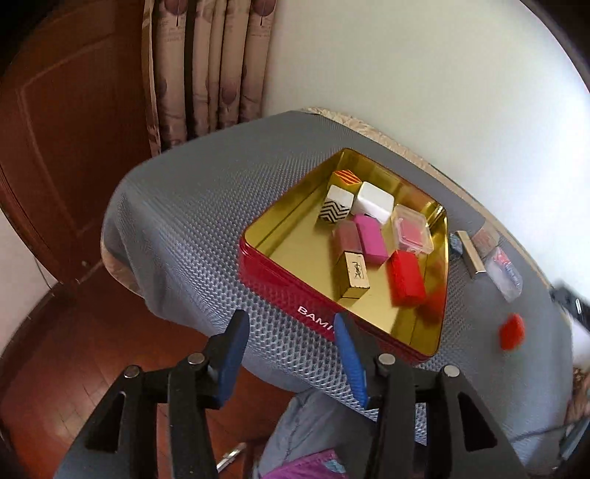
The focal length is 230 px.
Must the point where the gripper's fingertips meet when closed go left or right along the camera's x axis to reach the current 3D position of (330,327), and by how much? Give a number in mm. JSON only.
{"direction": "right", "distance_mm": 31}

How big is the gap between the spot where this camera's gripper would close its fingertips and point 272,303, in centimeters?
6.9

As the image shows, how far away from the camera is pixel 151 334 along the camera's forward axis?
2.157 feet

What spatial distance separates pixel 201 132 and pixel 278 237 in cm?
61.7

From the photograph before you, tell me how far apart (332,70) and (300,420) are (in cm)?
80.5

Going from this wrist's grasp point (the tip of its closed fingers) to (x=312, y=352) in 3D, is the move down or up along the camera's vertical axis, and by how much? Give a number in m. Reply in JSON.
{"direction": "down", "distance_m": 0.050}

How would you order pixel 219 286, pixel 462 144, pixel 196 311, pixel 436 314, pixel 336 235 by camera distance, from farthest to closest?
1. pixel 462 144
2. pixel 196 311
3. pixel 336 235
4. pixel 219 286
5. pixel 436 314

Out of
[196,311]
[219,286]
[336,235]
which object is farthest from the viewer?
[196,311]

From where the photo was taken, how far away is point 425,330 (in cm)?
17.1

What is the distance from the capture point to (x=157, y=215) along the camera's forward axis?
0.237 m

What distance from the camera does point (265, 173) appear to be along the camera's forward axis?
1.027 ft

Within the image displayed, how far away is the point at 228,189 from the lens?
27.9 centimetres

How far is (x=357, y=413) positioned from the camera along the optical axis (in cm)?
20.6

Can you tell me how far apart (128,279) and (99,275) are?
1.736 ft

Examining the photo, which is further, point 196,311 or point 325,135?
point 325,135

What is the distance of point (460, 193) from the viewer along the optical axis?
441 millimetres

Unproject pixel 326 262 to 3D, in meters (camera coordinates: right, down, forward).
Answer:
(0.038, 0.009, 0.240)

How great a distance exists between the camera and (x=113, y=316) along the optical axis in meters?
0.650

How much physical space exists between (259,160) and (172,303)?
0.304 m

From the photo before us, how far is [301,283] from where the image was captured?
0.152m

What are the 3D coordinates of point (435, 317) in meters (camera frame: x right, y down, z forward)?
(0.130, 0.057, 0.169)

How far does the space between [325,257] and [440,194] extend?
0.353 meters

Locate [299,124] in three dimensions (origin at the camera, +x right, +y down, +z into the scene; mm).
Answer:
(20, -292, 453)

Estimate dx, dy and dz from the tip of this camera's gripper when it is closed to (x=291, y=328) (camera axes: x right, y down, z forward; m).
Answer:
(0.000, 0.030, 0.061)

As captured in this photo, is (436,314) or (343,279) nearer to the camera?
(436,314)

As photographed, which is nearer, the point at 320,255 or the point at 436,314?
the point at 436,314

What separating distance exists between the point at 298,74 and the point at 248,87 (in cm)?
17.9
